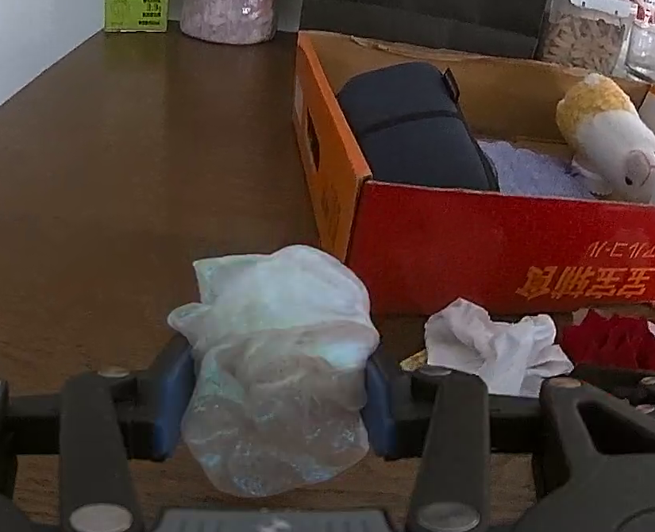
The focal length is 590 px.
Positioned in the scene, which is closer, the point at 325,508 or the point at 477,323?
the point at 325,508

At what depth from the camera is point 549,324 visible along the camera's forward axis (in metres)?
0.239

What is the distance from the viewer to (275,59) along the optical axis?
56.5 centimetres

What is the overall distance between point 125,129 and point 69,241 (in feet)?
0.466

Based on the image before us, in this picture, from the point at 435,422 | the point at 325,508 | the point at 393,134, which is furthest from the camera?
the point at 393,134

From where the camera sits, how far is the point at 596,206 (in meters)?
0.250

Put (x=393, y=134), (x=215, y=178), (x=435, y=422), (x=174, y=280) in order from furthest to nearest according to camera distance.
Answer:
(x=215, y=178) > (x=393, y=134) > (x=174, y=280) > (x=435, y=422)

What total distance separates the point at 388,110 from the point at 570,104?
173 millimetres

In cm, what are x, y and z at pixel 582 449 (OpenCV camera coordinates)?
(3.6, 2.7, 7.6)

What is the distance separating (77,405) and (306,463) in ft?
0.213

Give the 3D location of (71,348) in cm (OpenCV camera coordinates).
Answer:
(-10.7, 3.7, 23.2)

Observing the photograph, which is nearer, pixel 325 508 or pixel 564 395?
pixel 564 395

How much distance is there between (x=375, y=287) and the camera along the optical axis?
0.865ft

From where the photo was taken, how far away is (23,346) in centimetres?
22.7

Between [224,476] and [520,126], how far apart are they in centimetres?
42.1

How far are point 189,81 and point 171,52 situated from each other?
0.090 metres

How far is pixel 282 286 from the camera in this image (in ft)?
0.458

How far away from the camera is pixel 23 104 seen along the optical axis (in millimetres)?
414

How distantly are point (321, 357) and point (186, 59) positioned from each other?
19.21 inches

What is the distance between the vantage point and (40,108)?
412mm

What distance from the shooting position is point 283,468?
13.7 centimetres

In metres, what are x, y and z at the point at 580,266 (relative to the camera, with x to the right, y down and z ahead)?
(0.125, 0.003, 0.273)
